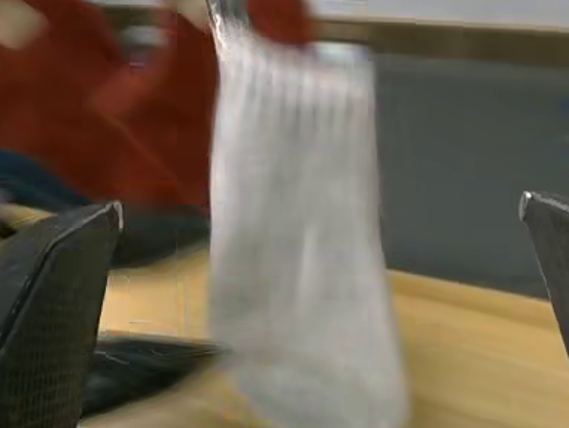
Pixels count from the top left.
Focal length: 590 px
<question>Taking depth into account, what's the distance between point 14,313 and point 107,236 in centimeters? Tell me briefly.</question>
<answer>About 3.1 cm, straight-line.</answer>
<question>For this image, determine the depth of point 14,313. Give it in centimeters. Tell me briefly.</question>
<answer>The camera is 6.6 cm from point 14,313.</answer>
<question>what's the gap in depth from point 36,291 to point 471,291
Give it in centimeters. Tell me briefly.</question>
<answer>Around 26.0 cm, I think.</answer>
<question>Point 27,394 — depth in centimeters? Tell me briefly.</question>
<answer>The depth is 6.7 cm.</answer>
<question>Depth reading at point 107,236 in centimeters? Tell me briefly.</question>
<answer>Approximately 9.6 cm.</answer>
